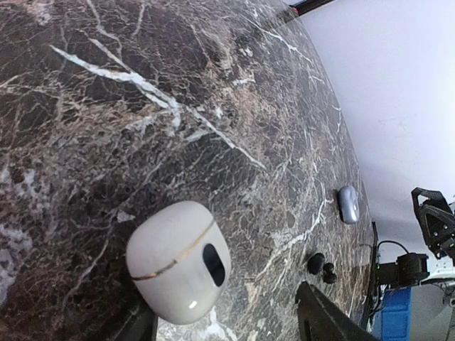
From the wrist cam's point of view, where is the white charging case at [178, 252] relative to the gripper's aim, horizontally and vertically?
0.018 m to the left / 0.026 m up.
